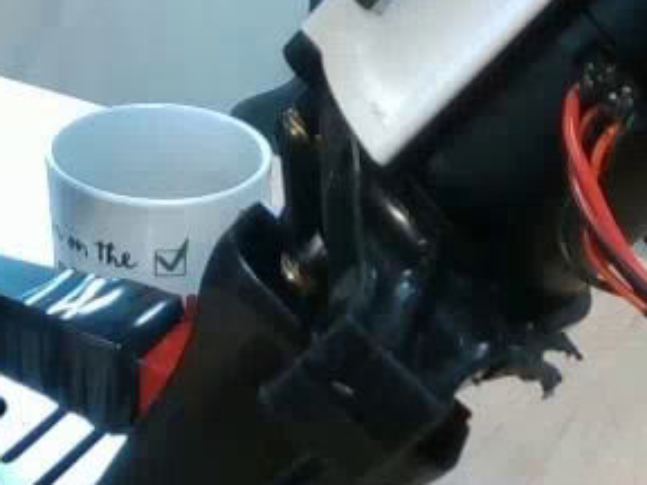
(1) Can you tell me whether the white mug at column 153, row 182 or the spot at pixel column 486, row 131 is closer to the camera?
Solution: The spot at pixel column 486, row 131
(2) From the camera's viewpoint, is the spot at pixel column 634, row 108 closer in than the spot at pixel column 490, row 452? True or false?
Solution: True
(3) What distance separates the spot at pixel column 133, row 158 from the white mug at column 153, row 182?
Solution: Approx. 1.2cm
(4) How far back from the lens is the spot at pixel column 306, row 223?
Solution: Approx. 24.2cm
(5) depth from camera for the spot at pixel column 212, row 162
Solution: Approx. 54.0cm
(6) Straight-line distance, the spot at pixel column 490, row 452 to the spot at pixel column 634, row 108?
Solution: Approx. 31.3cm
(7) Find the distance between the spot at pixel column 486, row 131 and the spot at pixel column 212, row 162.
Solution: Approx. 32.4cm
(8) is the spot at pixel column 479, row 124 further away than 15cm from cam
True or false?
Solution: True
